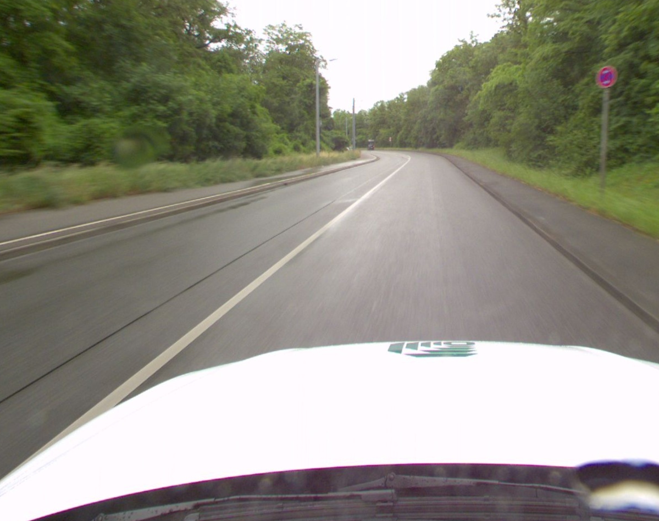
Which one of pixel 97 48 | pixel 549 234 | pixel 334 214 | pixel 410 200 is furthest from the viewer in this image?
pixel 97 48

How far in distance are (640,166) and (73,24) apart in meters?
23.7

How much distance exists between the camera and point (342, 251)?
7.81 metres

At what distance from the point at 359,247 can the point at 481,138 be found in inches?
2144

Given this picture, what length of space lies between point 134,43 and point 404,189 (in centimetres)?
1637

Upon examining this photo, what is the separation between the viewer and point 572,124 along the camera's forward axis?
62.2 ft

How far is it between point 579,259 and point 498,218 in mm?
4032

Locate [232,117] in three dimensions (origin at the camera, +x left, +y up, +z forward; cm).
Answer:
(544, 815, 3114)

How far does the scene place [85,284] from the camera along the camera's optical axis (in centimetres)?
676

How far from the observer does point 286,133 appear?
5296 centimetres

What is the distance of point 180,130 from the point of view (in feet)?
81.1

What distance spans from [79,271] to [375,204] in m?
7.49

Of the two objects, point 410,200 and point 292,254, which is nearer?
point 292,254

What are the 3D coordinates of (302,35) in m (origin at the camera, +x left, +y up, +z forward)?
(3.46, 28.05, 65.54)

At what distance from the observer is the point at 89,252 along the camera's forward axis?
8774 mm

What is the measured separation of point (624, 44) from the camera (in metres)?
17.0

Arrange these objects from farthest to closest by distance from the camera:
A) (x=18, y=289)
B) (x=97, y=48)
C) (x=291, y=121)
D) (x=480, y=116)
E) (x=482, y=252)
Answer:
1. (x=291, y=121)
2. (x=480, y=116)
3. (x=97, y=48)
4. (x=482, y=252)
5. (x=18, y=289)

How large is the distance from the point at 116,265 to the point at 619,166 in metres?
15.4

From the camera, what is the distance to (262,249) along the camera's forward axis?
326 inches

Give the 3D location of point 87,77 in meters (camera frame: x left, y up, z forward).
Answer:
(10.00, 7.68, 23.47)

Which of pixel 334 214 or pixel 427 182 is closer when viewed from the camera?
pixel 334 214

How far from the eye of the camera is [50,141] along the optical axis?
19.6m
